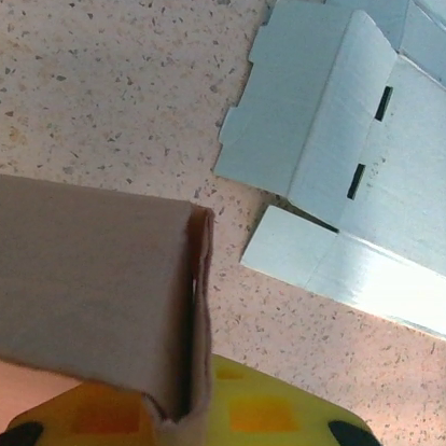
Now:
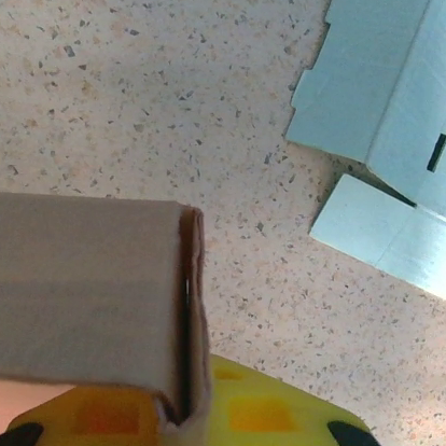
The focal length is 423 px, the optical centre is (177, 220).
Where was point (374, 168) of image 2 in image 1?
[295, 201]
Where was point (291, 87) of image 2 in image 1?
[218, 124]
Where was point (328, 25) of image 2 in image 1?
[251, 64]
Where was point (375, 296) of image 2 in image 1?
[306, 316]
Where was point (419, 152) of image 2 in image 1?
[338, 183]
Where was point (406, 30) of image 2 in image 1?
[321, 72]
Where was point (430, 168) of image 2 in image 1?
[350, 196]
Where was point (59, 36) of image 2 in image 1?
out of view
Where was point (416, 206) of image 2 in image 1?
[338, 231]
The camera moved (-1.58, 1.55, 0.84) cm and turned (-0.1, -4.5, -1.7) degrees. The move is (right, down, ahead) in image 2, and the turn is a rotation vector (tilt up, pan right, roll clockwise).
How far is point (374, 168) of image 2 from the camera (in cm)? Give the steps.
Same point in image 1: (295, 201)
Lens distortion: small
With the camera's turn undone = (295, 201) rotated by (0.1, 4.5, 1.7) degrees = (332, 204)
Disparity in x = 332 - 374 = -42 px
Pixels from centre = 332 - 177 = 155 px
Depth = (focal length × move right - pixels from centre × move ahead) / disparity = (423 × (-1.58) - 155 × 0.84) / (-42) = (-668.34 - 130.2) / (-42) = -798.54 / (-42) = 19.0 cm
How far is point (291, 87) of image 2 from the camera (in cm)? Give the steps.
Same point in image 1: (218, 124)
Lens distortion: small
With the camera's turn undone = (218, 124) rotated by (0.1, 4.5, 1.7) degrees = (255, 124)
Disparity in y = 124 - 87 = 37 px
Pixels from centre = 124 - 220 = -96 px
Depth = (focal length × move down - pixels from centre × move ahead) / disparity = (423 × 1.55 - (-96) × 0.84) / 37 = (655.65 - (-80.64)) / 37 = 736.29 / 37 = 19.9 cm
